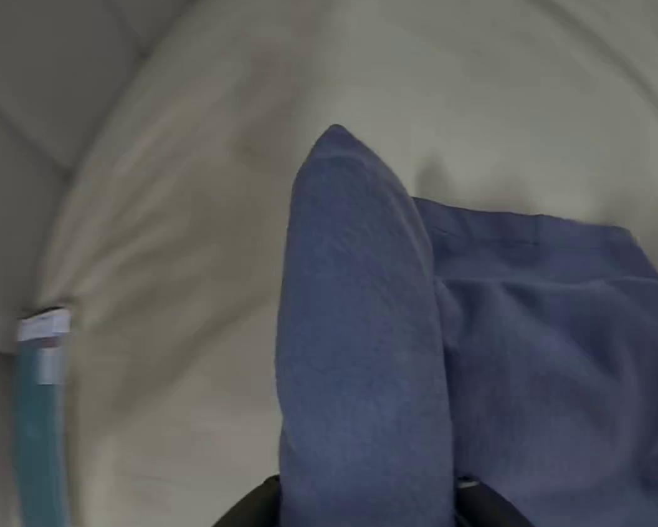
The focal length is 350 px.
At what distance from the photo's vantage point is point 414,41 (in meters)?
0.235

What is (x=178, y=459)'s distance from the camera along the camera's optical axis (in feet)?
0.497

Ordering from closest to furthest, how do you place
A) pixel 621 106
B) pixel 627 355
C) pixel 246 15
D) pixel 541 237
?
pixel 627 355 < pixel 541 237 < pixel 621 106 < pixel 246 15

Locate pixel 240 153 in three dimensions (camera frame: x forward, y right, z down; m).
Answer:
(0.221, -0.057, -0.072)

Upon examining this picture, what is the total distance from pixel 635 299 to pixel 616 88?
0.169 m

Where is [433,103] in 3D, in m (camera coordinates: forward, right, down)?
(0.202, 0.062, -0.101)

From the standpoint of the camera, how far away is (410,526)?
0.200 ft

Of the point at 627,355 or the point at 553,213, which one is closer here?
the point at 627,355

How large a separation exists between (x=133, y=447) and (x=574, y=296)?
0.239 m

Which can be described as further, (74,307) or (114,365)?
(74,307)

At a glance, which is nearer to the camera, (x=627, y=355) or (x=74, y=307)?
(x=627, y=355)

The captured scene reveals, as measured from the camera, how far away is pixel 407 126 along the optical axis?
19.8 cm

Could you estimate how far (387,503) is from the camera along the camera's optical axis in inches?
2.49

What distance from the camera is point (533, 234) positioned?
15.4 cm

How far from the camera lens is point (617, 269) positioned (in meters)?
0.138

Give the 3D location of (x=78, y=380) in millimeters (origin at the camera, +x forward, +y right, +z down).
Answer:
(187, -165, 68)

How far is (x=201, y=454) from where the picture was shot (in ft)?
0.491

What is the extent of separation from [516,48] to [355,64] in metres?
0.121

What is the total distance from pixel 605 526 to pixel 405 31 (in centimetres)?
34.2

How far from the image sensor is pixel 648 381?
0.111 metres

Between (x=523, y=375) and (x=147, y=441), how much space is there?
18.9 centimetres

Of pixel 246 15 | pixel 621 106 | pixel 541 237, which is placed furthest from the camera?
pixel 246 15

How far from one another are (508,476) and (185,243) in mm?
205
